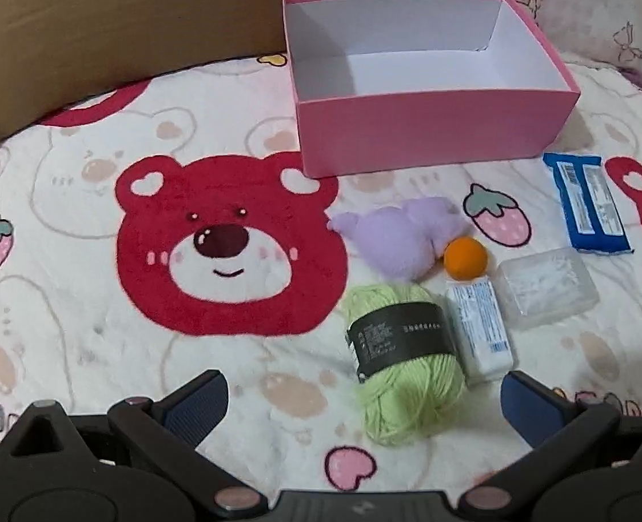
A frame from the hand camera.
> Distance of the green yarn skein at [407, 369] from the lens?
27.1 cm
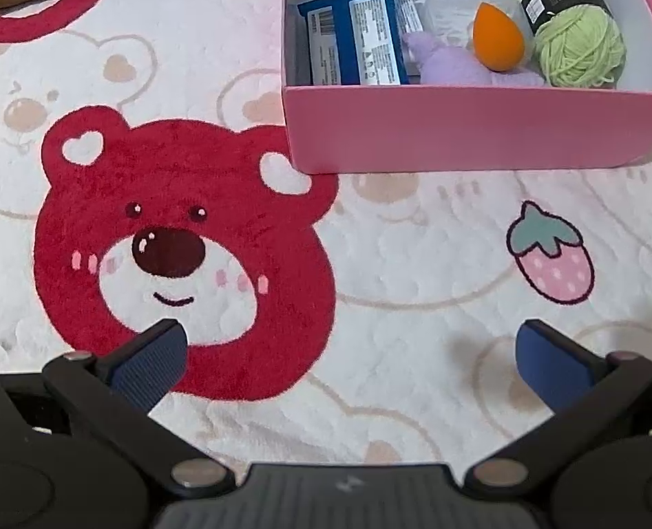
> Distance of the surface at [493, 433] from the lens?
31.8 cm
